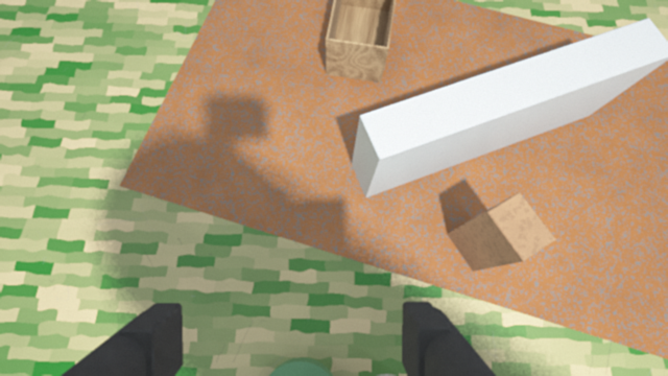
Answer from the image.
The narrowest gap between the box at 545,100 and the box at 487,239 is 0.049 m.
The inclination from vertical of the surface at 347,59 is 0°.
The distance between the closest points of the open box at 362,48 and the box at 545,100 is 0.069 m.
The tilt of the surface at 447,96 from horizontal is 0°.
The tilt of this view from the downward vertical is 17°.
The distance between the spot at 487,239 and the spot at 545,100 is 0.101 m.
